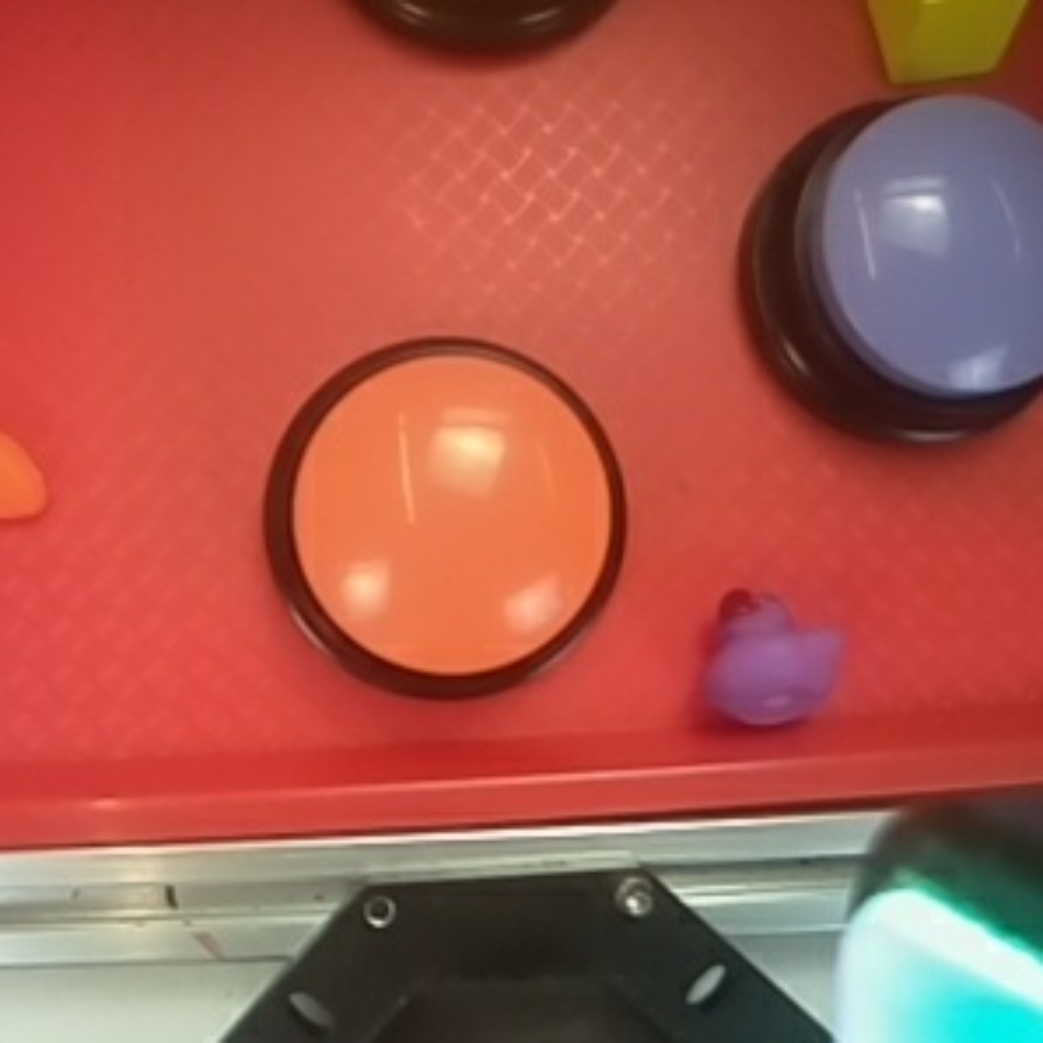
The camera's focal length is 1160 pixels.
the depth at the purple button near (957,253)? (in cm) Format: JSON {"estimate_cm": 26.9}
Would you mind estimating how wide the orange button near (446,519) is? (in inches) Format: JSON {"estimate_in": 3.2}
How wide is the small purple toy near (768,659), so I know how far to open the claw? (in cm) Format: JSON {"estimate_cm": 3.0}
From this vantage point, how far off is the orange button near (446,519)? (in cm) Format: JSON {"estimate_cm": 25.9}
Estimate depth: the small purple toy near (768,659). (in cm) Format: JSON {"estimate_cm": 27.6}
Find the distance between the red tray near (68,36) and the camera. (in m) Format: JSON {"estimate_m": 0.294}
